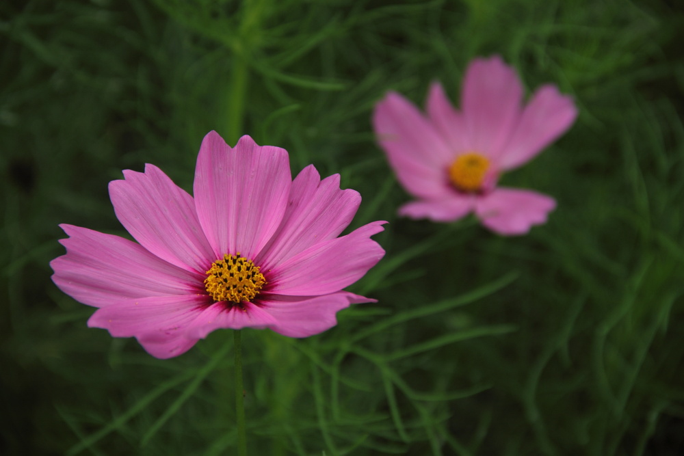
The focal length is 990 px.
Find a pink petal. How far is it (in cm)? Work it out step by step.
Pixel: (115, 269)
Endpoints: (53, 260), (203, 286)
Apparent size = √((203 - 53)² + (286 - 260)²) = 152 px
Physical size ≈ 3.2 cm
Distance from the camera = focal length · physical size / apparent size = 990 · 3.2 / 152 = 20.8 cm
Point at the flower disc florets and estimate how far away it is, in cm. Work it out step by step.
Pixel: (234, 279)
Endpoints: (204, 280), (265, 279)
Apparent size = √((265 - 204)² + (280 - 279)²) = 61 px
Physical size ≈ 1.4 cm
Distance from the camera = focal length · physical size / apparent size = 990 · 1.4 / 61 = 22.7 cm
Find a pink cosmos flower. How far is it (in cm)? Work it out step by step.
Pixel: (219, 251)
Endpoints: (53, 276), (381, 227)
Apparent size = √((381 - 53)² + (276 - 227)²) = 332 px
Physical size ≈ 7.3 cm
Distance from the camera = focal length · physical size / apparent size = 990 · 7.3 / 332 = 21.8 cm
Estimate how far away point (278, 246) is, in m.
0.227
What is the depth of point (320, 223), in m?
0.217
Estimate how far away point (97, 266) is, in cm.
20.9
